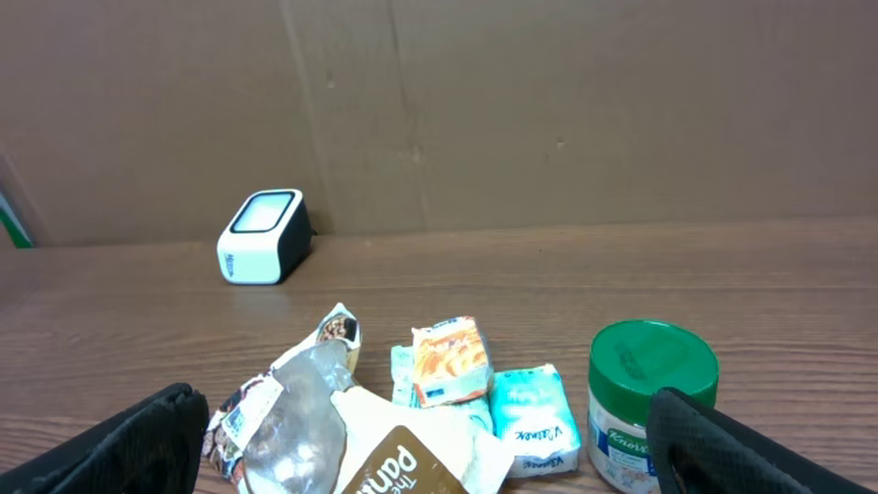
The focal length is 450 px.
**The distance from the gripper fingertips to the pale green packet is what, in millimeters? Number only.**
212

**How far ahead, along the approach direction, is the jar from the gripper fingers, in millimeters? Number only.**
125

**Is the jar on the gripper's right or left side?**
right

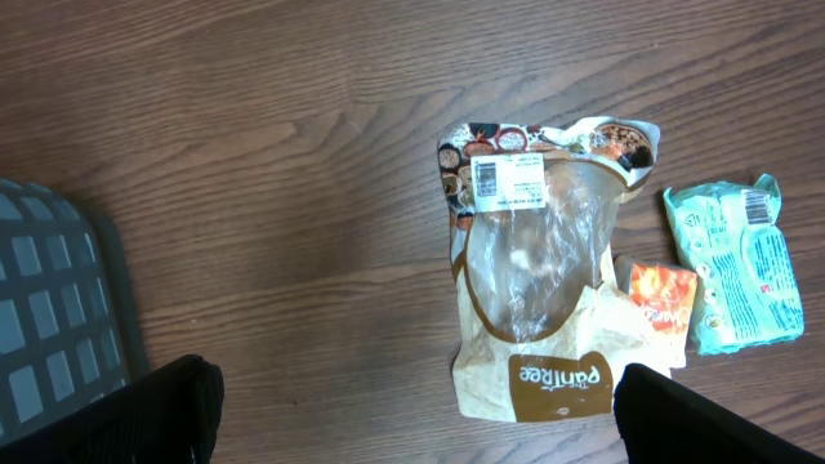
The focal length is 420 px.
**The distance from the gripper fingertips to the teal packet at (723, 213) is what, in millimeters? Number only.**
304

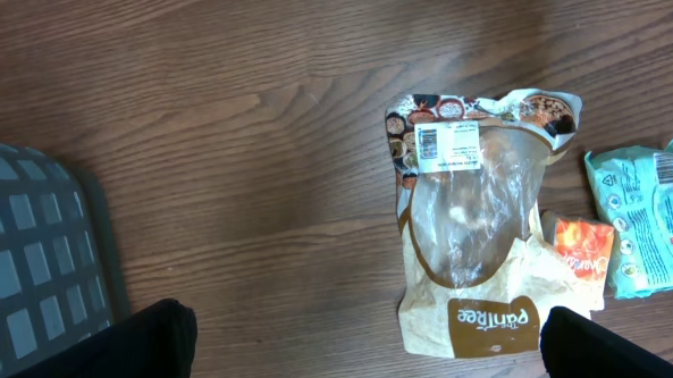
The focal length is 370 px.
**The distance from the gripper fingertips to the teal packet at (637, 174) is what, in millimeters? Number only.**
303

